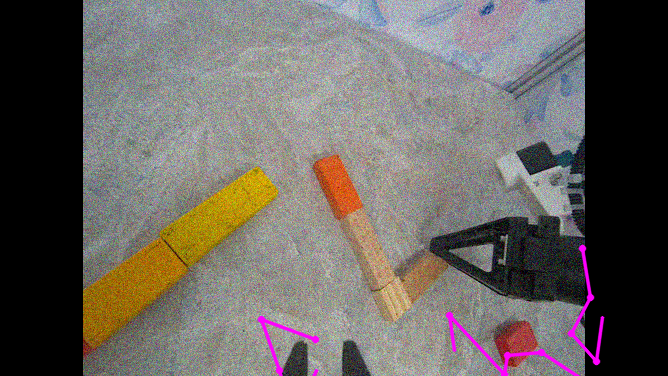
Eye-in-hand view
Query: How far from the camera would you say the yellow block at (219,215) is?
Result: 0.191 m, roughly.
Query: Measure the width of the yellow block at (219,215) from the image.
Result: About 0.031 m.
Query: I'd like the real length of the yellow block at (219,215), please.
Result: Around 0.088 m long.
